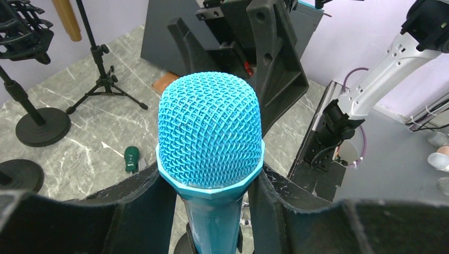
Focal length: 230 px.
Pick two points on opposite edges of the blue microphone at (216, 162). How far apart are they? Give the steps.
Real size ≈ 4.4 cm
Opposite edges: (158, 162), (262, 162)
Size in pixels = 262 - 158 = 104 px
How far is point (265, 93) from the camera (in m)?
0.20
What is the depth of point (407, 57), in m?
0.40
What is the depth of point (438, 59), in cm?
64.1
